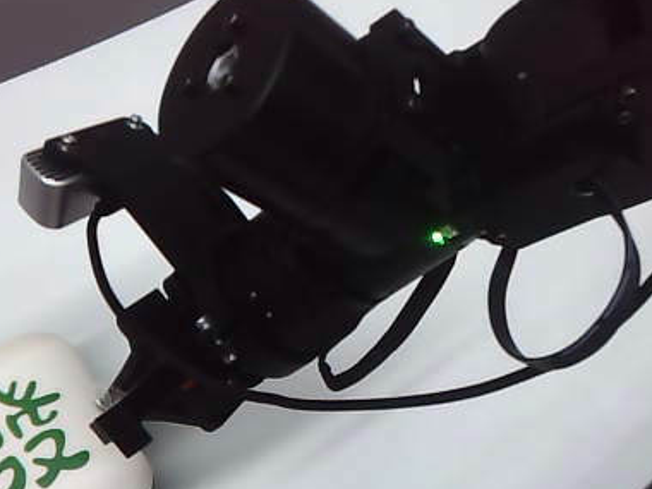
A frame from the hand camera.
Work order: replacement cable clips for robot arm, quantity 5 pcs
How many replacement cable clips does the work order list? The work order lists 5 pcs of replacement cable clips.
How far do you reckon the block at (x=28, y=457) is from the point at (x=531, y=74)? About 264 mm
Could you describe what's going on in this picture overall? A black robotic arm with a gripper and looping dark cables stretches across a pale surface. Its tip is at a white, rounded object with green writing at the lower left. A small green light glows on the arm, and a silver-grey device is mounted near its end.
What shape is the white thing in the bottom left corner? The part in view looks like a block with rounded corners.
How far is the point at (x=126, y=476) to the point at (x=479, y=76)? About 234 mm
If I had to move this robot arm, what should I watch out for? Take care not to snag or pull the loose black cables that loop out from the arm.
